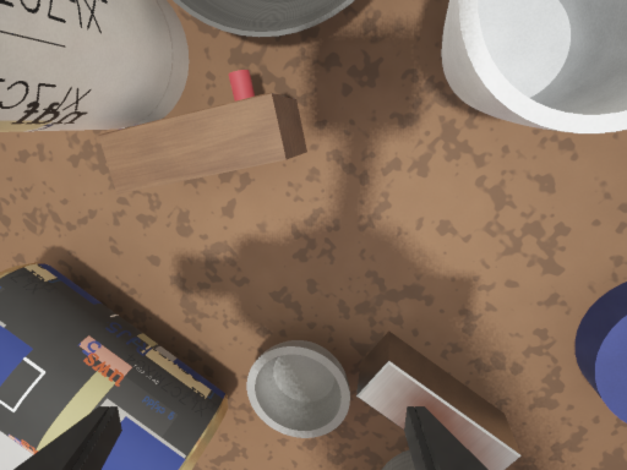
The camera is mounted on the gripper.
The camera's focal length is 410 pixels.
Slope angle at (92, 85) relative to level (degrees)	90
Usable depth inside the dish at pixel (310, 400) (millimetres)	15
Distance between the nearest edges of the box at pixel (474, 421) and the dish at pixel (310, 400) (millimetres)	4
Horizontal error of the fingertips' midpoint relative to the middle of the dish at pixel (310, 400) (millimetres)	55
